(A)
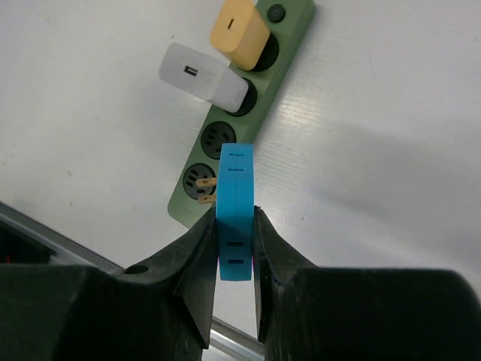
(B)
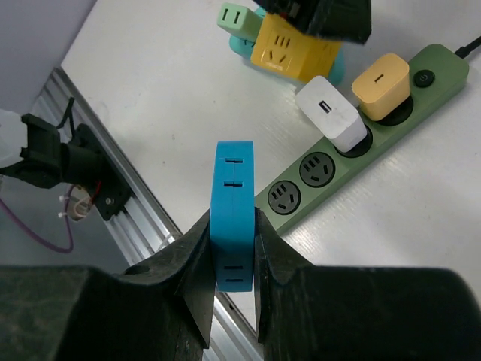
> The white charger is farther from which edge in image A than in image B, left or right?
right
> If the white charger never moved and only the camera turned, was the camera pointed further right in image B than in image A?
no
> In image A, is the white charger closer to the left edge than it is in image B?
yes
